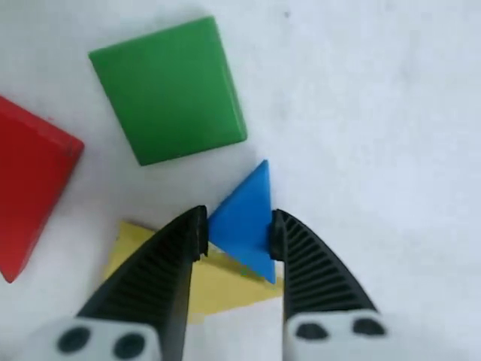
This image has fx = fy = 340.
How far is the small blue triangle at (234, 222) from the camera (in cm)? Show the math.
Physical size ≈ 2.2 cm
Opposite edges: (208, 224), (270, 221)
Size in pixels = √((270 − 208)² + (224 − 221)²) = 62 px
Depth = focal length × physical size / size in pixels = 340 × 2.2 / 62 = 12.1 cm
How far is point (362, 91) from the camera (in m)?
0.104
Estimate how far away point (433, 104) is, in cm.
10.5
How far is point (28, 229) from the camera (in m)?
0.119
